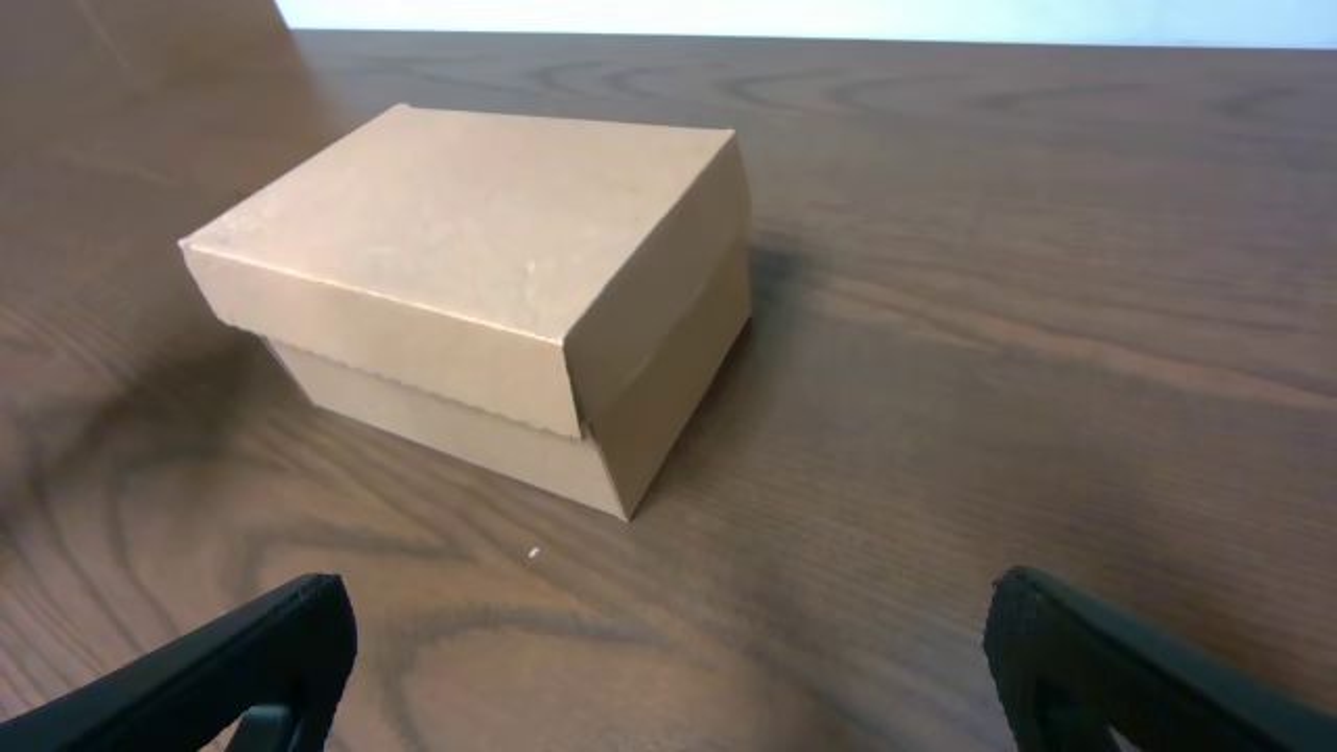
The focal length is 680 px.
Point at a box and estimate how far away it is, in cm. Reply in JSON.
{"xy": [481, 272], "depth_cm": 22.8}
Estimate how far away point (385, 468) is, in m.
0.313
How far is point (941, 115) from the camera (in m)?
0.456
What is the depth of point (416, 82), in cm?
67.3
